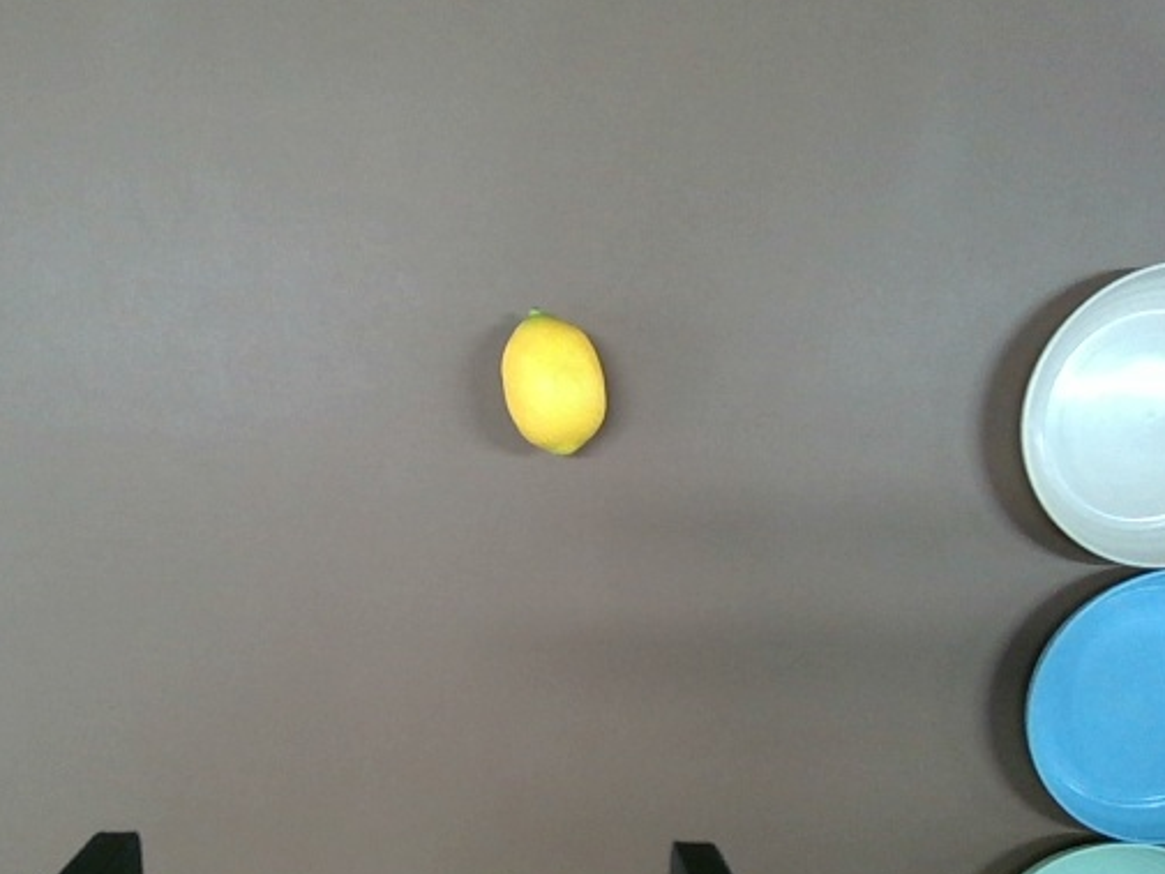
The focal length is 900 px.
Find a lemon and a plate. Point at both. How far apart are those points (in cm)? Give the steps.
Lemon: at (552, 365), depth ≈ 54.8 cm
Plate: at (1110, 393), depth ≈ 58.8 cm
Gap in the image plane ≈ 37.5 cm
Depth gap = 58.8 − 54.8 = 4.0 cm
Total distance = √(gap in the image plane² + depth gap²) = √(37.5² + 4.0²) = 37.7 cm
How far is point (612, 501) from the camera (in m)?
0.616
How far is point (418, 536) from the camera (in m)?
0.621
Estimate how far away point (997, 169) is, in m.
0.579
